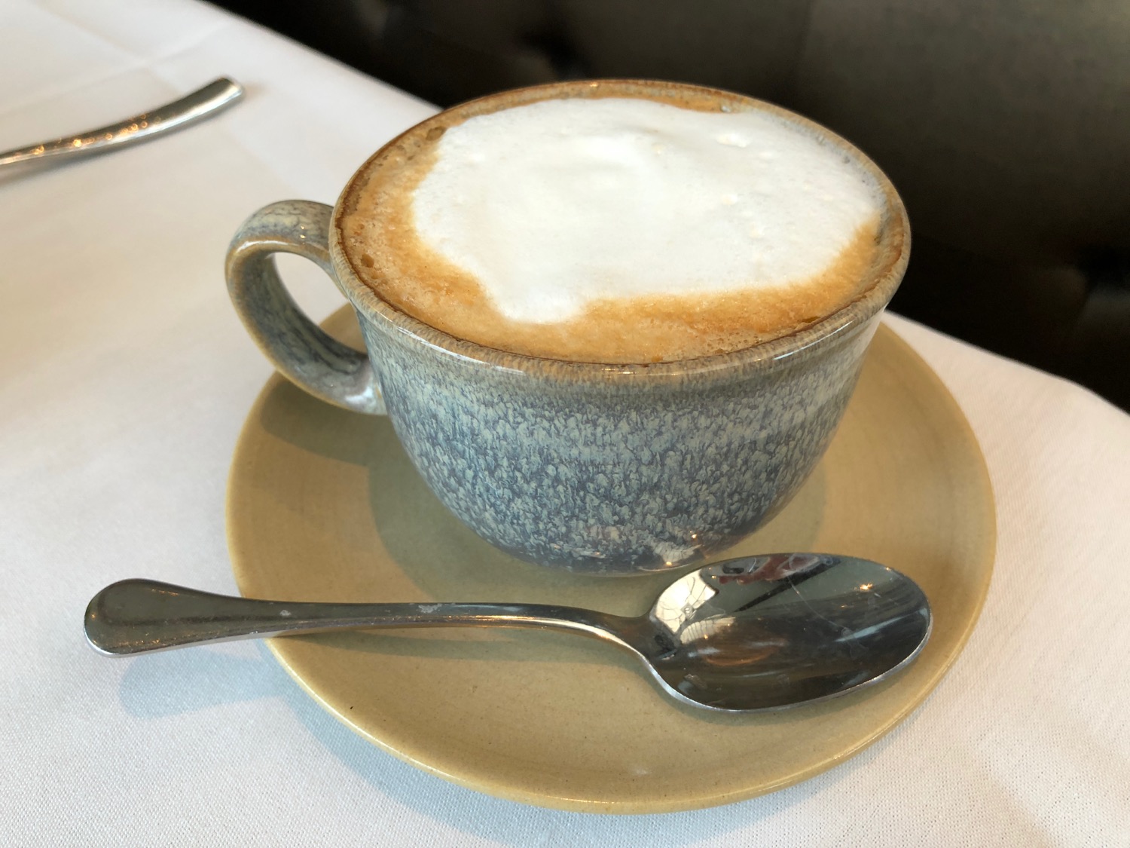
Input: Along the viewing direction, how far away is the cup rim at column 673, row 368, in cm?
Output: 16.4 cm.
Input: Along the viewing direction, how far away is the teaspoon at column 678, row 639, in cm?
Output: 19.7 cm.
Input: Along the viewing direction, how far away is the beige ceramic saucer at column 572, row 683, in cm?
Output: 19.3 cm.
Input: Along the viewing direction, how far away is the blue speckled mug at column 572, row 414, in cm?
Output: 17.0 cm.
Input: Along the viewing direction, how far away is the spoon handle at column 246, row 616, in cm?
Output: 19.2 cm.
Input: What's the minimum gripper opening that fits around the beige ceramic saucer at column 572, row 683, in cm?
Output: 14.8 cm.
